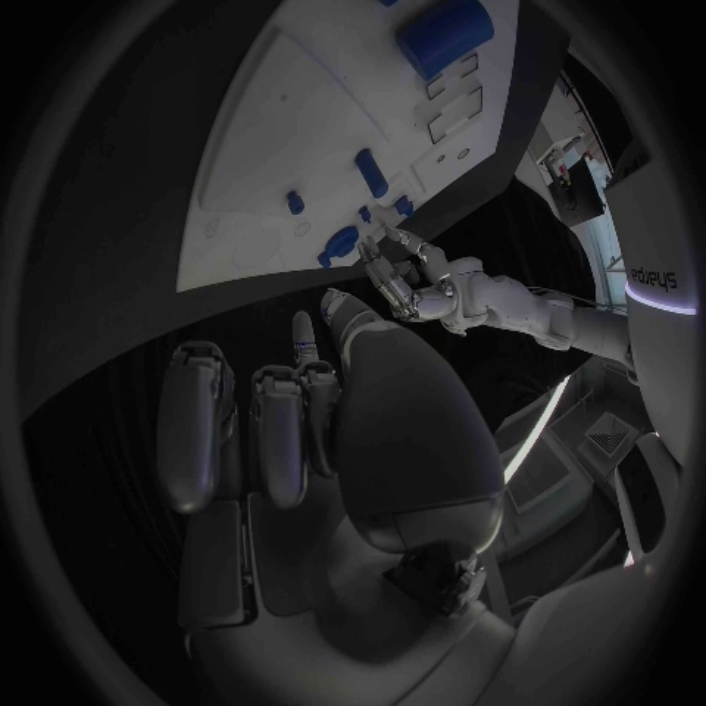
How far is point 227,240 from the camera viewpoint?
162mm

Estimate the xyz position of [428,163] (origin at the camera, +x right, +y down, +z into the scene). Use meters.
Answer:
(0.114, -0.213, 0.216)

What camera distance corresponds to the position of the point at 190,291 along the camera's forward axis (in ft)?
0.63

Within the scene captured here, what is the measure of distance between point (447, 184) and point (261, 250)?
1.152ft

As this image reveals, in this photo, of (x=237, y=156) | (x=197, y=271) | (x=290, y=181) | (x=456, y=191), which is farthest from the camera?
(x=456, y=191)

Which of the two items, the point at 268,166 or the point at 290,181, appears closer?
the point at 268,166

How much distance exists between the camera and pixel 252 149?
0.09 meters

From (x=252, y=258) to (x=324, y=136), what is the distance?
0.15 meters

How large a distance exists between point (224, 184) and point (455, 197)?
0.52 metres

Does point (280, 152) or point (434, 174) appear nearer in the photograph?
point (280, 152)

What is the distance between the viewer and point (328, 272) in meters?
0.44

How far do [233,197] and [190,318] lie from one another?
199 mm

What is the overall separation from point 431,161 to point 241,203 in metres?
0.25

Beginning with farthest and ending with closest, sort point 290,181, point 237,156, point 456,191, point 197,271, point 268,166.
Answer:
point 456,191, point 197,271, point 290,181, point 268,166, point 237,156

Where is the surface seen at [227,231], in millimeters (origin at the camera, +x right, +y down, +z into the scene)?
(-113, -91, 152)

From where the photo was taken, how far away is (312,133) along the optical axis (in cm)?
10.3

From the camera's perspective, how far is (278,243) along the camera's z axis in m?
0.22

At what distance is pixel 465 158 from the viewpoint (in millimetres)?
228

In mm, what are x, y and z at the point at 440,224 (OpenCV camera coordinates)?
(307, -340, 560)

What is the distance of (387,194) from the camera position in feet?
0.82

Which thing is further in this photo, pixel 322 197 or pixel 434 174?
pixel 434 174

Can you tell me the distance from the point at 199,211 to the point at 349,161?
0.13m

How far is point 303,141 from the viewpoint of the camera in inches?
4.20
